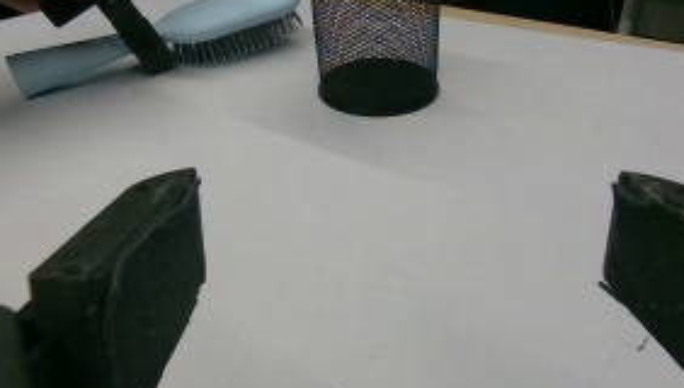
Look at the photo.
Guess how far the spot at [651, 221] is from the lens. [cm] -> 8.4 centimeters.
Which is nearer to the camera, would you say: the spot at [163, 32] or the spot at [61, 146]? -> The spot at [61, 146].
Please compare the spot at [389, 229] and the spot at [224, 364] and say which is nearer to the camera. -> The spot at [224, 364].
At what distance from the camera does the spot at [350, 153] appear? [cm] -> 29.9 centimeters.
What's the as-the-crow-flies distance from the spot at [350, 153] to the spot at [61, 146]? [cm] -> 17.4 centimeters.
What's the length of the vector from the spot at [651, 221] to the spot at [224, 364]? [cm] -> 15.1 centimeters.
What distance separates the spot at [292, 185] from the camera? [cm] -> 27.7 centimeters.
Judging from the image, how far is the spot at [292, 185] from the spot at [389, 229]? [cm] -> 6.1 centimeters.
